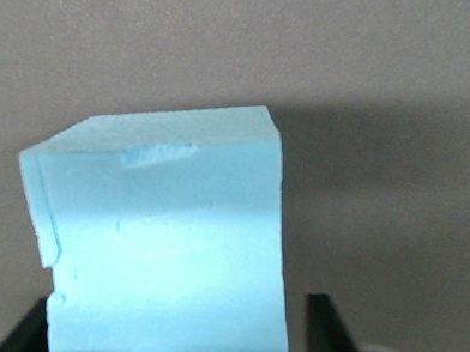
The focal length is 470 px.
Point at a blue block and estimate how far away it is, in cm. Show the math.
Location: (155, 208)
Endpoints: (41, 259), (279, 245)
Span in pixels = sqrt((279 - 41)**2 + (259 - 245)**2) = 238 px
Real span ~ 5.1 cm
Distance = focal length * real span / span in pixels = 470 * 5.1 / 238 = 10.1 cm
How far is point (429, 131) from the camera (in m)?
0.15
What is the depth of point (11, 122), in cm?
15.7
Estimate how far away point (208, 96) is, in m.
0.15
